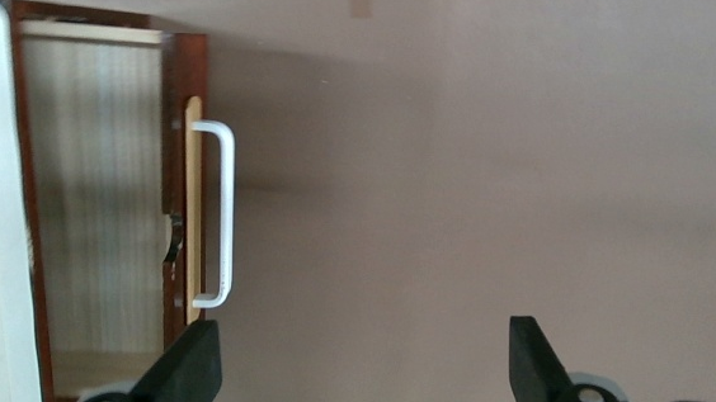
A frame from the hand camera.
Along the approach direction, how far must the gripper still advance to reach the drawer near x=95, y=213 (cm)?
28.3 cm.

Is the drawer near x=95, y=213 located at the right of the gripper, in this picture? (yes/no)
No.

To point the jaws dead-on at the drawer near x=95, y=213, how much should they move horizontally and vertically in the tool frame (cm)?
26.4 cm to the left, 5.8 cm down.

